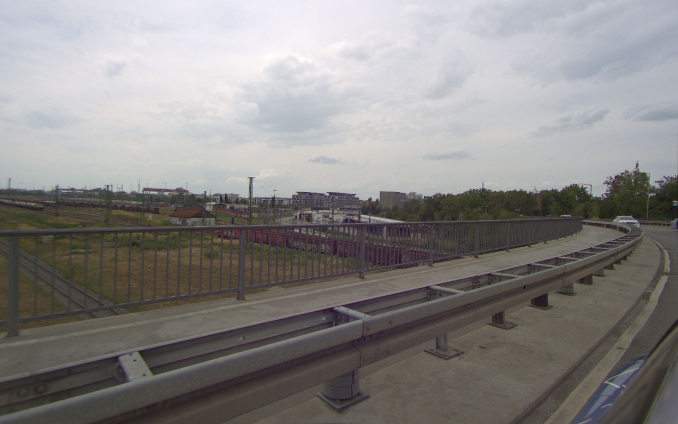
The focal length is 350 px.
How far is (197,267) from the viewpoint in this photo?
5021 cm

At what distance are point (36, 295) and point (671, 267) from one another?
45.2 m

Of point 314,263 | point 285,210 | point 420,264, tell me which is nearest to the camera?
point 420,264

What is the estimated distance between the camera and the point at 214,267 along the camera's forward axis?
50497mm

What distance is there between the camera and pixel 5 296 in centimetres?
3254

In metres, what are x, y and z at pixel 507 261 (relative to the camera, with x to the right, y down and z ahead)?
(4.40, 1.32, 8.91)

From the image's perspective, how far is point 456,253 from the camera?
346 inches

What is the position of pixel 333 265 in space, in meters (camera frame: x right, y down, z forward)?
(-0.17, 8.68, 54.86)

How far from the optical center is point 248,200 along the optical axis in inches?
2692

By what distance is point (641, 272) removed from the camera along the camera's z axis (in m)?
8.35

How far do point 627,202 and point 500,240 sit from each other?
7551 centimetres

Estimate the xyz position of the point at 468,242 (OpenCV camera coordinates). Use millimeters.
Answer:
(3524, 888, 9230)

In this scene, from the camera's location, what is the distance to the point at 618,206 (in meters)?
72.7

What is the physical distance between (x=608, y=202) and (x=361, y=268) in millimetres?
61512

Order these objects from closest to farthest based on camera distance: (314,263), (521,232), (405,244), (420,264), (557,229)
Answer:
(405,244) < (420,264) < (521,232) < (557,229) < (314,263)

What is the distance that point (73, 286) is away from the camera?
38.6m

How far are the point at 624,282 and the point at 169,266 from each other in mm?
52532

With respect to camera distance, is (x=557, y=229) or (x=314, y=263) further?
(x=314, y=263)

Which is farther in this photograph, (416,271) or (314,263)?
(314,263)

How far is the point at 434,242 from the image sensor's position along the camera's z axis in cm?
802

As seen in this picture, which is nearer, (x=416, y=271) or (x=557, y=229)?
(x=557, y=229)

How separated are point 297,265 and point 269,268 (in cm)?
438

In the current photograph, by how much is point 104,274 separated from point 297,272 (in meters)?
24.1
